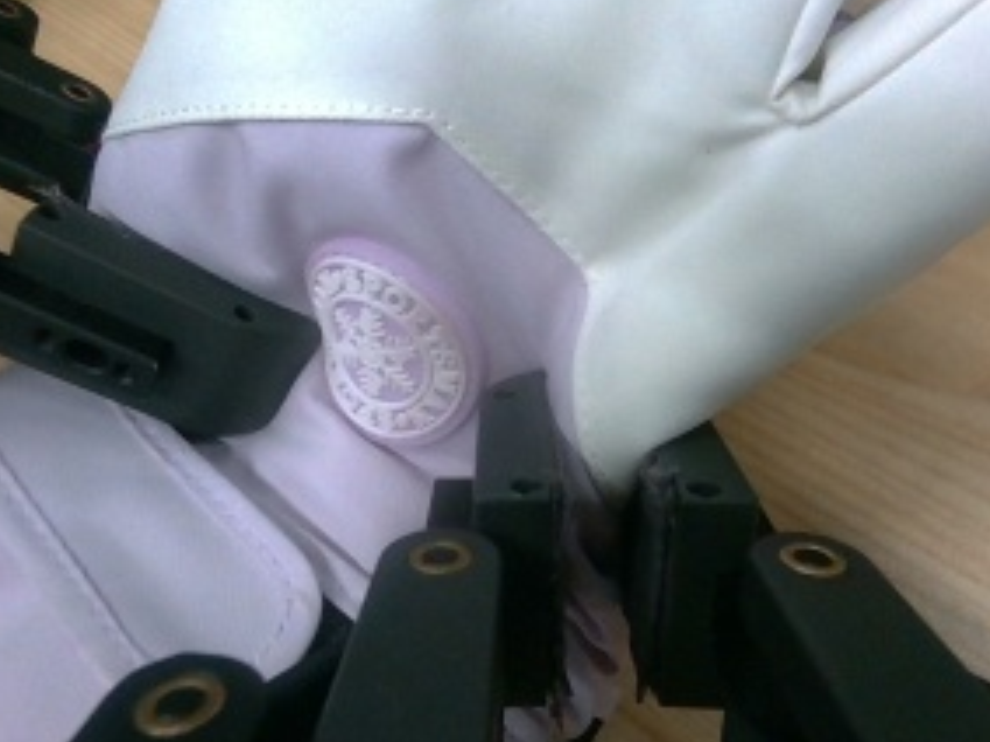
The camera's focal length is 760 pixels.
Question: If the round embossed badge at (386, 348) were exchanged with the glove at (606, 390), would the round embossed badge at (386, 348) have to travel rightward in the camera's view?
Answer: Yes.

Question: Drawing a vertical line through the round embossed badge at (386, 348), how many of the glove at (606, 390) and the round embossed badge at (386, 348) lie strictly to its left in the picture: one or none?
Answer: None.

